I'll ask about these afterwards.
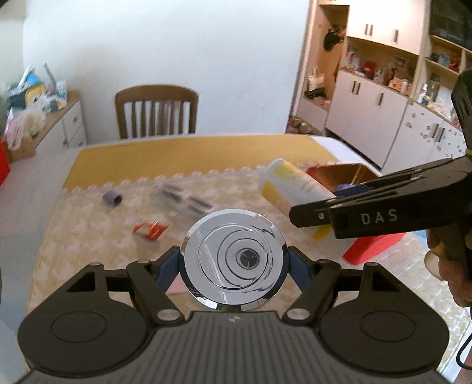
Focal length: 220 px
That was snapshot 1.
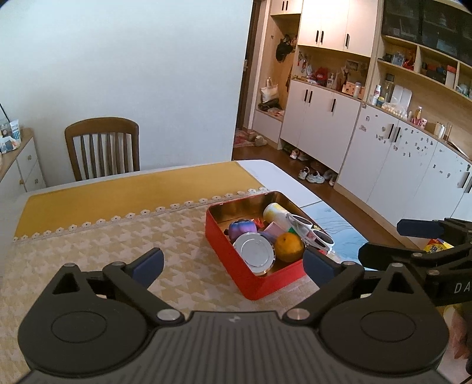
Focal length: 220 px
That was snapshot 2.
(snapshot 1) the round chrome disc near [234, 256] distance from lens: 131 millimeters
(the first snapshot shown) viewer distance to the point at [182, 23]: 822 millimeters
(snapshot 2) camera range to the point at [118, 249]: 365 millimeters
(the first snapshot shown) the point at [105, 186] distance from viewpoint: 367 millimeters
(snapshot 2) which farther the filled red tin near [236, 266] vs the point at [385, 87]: the point at [385, 87]
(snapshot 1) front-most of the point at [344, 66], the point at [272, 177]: the point at [272, 177]
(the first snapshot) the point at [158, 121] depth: 1076 millimeters
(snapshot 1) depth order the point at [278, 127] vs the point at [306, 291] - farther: the point at [278, 127]
